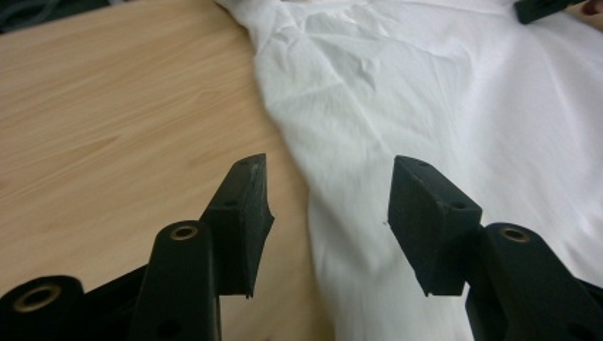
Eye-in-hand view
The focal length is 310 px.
**Question:** Which is the closer of the two, the point at (108, 274) or the point at (528, 152)?
**Answer:** the point at (108, 274)

**Question:** I wonder if the point at (178, 210) is further away from the camera than the white garment at (454, 107). Answer yes or no.
**Answer:** no

**Question:** how far away is the table at (107, 121) from the camera in this shot
(Unit: centimetres)
**Answer:** 23.4 cm

**Question:** Range to the point at (580, 155) (centimetres)?
**Answer:** 21.2 cm

